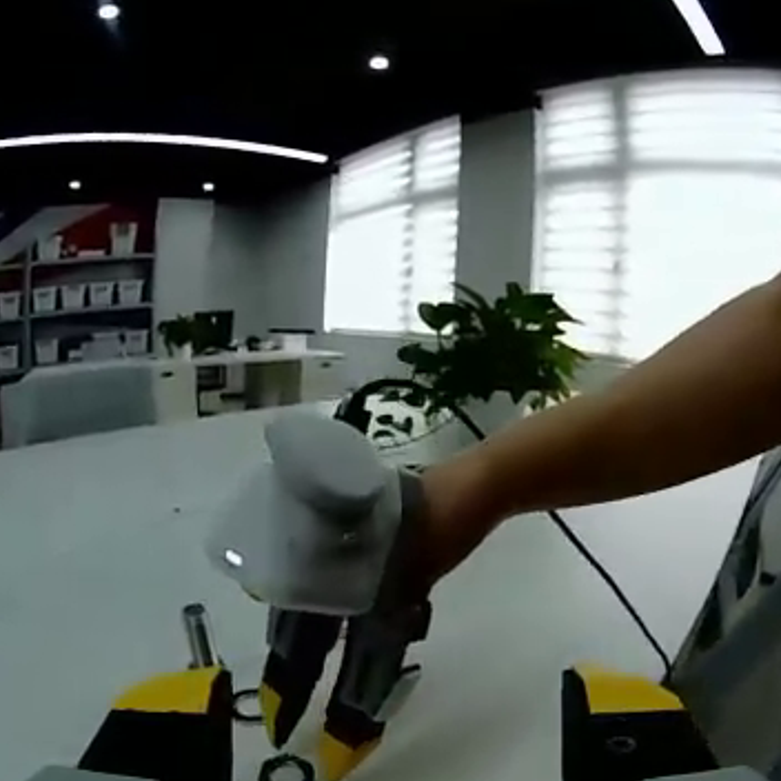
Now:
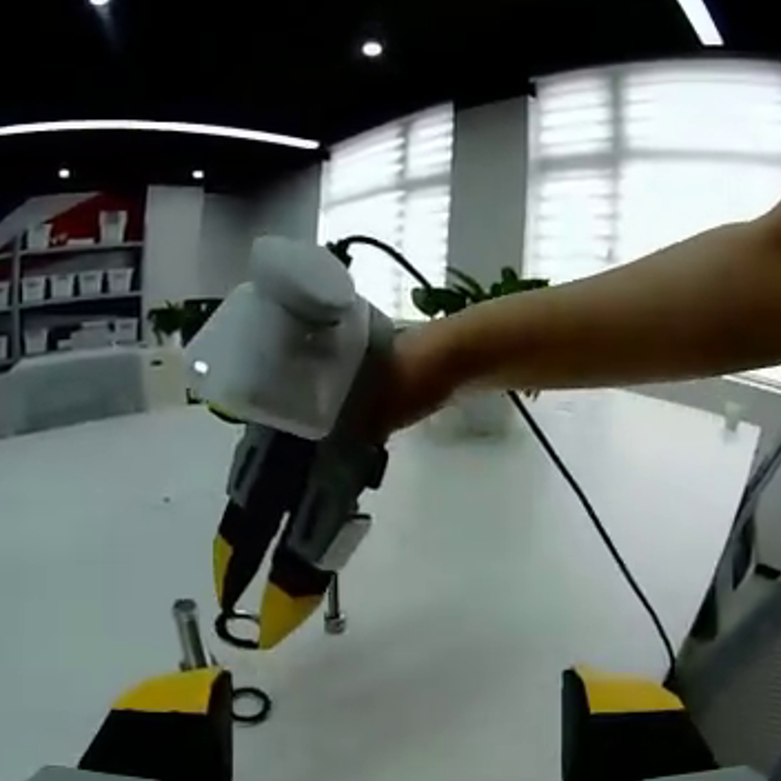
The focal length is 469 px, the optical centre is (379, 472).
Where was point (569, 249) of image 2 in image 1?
[576, 262]
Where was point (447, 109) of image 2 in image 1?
[453, 122]
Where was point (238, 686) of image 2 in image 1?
[240, 687]
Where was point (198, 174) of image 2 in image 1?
[208, 186]
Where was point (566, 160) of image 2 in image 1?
[573, 173]
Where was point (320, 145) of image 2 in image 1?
[329, 158]
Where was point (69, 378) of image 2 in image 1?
[80, 389]
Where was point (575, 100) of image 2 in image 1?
[580, 112]
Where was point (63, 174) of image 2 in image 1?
[73, 185]
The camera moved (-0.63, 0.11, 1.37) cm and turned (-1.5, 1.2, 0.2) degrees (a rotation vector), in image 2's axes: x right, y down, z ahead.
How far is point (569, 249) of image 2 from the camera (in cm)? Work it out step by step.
Match in image 1: (576, 262)
Lens distortion: too large to triangulate
Estimated depth ~ 218.1 cm
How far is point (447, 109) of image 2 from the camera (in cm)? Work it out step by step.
Match in image 1: (453, 122)
Lens distortion: too large to triangulate
Estimated depth ~ 259.0 cm
